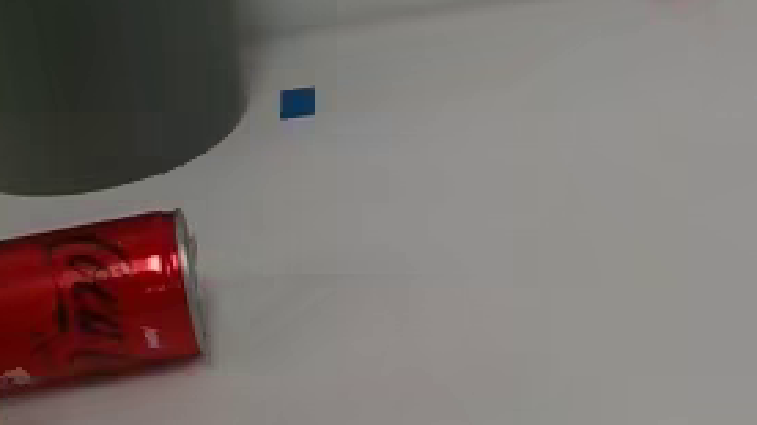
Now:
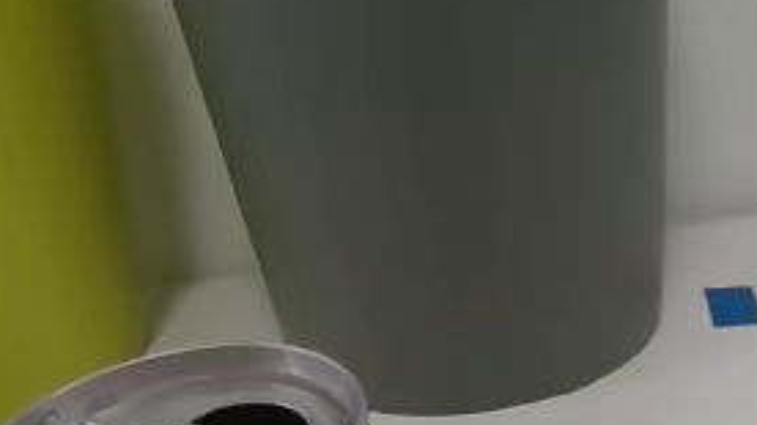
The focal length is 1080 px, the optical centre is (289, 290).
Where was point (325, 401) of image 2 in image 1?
out of view
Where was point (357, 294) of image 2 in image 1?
out of view
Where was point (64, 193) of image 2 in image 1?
out of view
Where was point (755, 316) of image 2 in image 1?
[311, 110]
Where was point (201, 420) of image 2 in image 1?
out of view
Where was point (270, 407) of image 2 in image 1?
out of view
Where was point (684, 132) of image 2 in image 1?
out of view
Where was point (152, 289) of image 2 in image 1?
out of view
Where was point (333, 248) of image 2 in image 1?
out of view
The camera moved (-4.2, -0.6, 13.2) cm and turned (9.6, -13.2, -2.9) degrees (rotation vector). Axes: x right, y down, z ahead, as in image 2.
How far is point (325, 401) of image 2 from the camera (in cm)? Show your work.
In image 1: out of view, so can't triangulate
Depth ≈ 13.9 cm
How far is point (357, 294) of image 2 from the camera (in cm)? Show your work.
In image 1: out of view, so can't triangulate
Depth ≈ 39.1 cm
